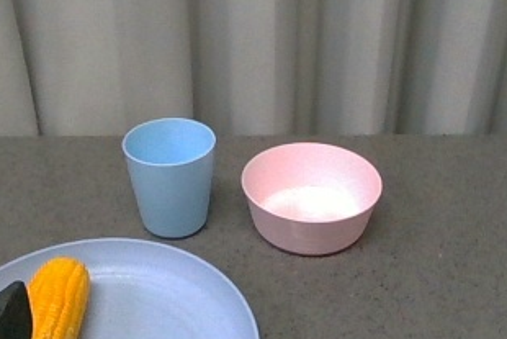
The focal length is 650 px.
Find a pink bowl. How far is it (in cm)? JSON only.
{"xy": [314, 194], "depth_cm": 60.4}
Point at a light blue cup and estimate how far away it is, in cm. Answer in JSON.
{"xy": [175, 208], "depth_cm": 53.7}
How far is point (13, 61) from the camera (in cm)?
66.7
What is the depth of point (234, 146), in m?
0.69
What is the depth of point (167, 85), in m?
0.68
